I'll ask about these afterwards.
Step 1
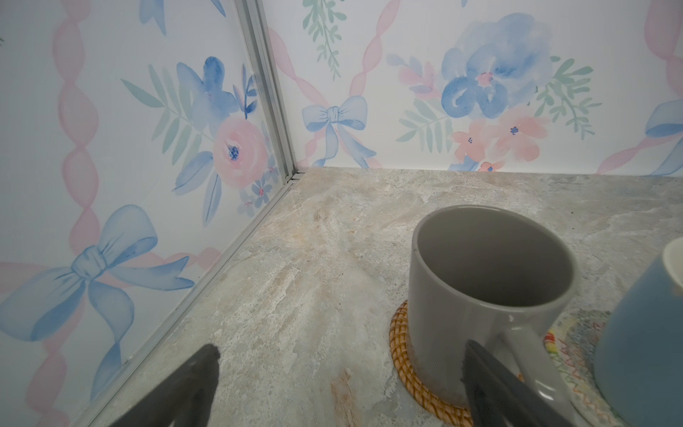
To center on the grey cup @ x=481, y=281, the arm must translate right.
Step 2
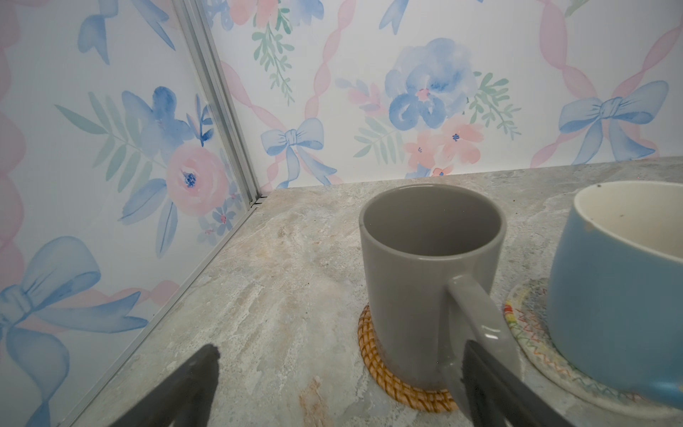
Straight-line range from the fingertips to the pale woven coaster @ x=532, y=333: 0.190 m.
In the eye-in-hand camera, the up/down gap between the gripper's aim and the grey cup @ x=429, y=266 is 0.019 m up.
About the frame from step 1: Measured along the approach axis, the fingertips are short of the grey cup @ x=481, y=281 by 0.085 m.
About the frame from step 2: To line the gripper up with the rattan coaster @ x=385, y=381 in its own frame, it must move 0.094 m down.
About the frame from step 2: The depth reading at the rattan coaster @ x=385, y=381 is 0.180 m.
